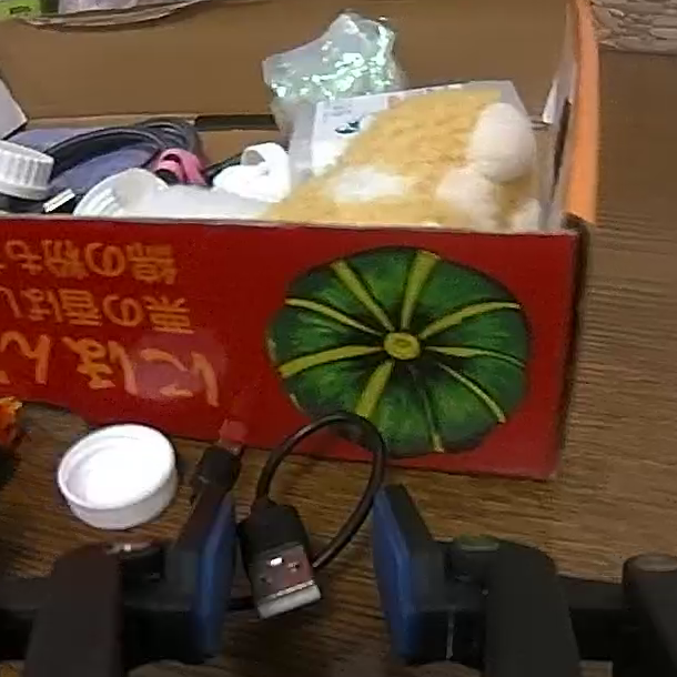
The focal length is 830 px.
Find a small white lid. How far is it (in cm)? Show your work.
Position in the image: (120, 474)
Edge pixels: (68, 503), (173, 450)
Apparent size = √((173 − 68)² + (503 − 450)²) = 118 px
Physical size ≈ 3.0 cm
Distance = focal length × physical size / apparent size = 830 × 3.0 / 118 = 21.1 cm
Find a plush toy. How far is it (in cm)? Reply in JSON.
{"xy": [441, 159], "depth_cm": 21.3}
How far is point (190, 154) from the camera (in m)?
0.347
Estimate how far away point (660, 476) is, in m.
0.193
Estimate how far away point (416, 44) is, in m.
0.368
